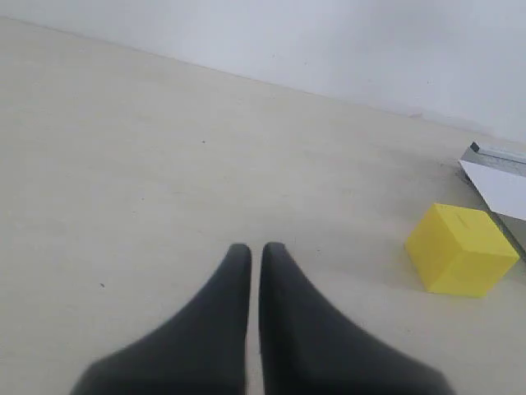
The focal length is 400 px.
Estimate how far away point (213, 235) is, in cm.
36.6
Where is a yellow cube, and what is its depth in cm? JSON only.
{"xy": [461, 254], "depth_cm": 35.1}
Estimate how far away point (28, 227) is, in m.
0.321
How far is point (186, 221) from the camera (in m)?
0.372
